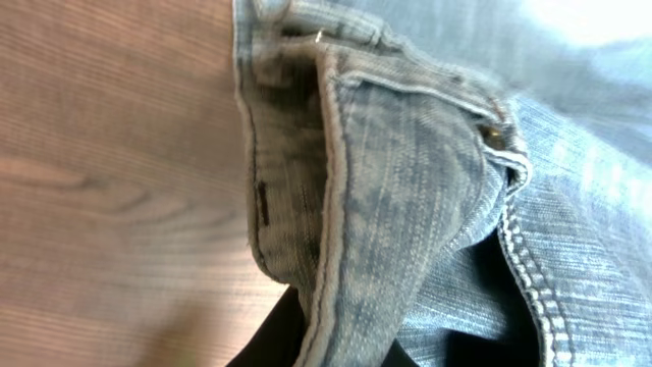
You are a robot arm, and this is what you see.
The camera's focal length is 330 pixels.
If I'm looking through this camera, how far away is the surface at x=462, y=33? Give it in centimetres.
23.9 cm

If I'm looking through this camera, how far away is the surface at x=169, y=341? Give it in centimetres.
28.0 cm

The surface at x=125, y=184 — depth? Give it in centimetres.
23.4 cm

